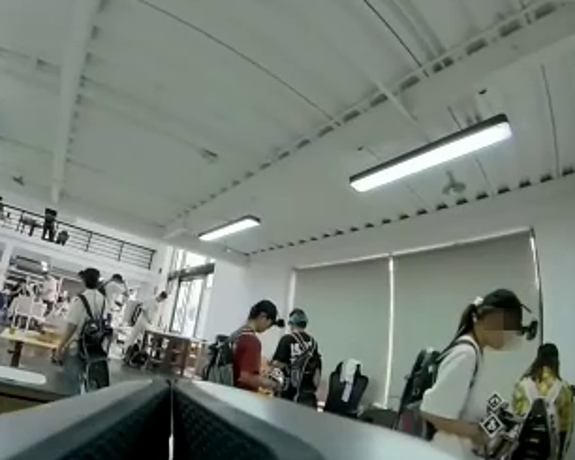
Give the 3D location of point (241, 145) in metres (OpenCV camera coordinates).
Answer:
(-0.377, -0.751, 2.475)

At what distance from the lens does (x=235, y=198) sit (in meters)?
3.243

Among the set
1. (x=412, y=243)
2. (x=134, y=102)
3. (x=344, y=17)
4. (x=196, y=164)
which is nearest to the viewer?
(x=344, y=17)

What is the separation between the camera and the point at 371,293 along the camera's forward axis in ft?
12.931

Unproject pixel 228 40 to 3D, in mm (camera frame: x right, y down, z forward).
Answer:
(-269, -1112, 1491)

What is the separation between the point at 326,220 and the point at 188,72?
2.654 meters

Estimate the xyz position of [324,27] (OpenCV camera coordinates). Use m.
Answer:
(0.270, -1.096, 1.461)

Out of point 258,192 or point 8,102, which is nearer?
point 8,102

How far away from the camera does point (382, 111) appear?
1.980m

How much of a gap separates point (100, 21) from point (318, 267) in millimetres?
4205

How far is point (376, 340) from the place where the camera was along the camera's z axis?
12.129 feet

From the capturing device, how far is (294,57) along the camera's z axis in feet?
5.414

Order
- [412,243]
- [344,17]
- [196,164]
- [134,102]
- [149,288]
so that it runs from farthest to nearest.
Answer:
[149,288], [412,243], [196,164], [134,102], [344,17]

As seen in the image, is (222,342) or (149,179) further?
(149,179)

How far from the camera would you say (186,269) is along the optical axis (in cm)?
525.2

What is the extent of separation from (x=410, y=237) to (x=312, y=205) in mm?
1292

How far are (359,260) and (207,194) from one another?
226.2 centimetres

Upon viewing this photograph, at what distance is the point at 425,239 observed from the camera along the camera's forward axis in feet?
11.638

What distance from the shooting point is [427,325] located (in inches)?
131.71

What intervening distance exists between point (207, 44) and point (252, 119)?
734 mm

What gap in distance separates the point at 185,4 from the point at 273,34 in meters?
0.513

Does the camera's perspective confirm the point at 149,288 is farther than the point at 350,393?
Yes

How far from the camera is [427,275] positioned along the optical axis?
3.538 meters
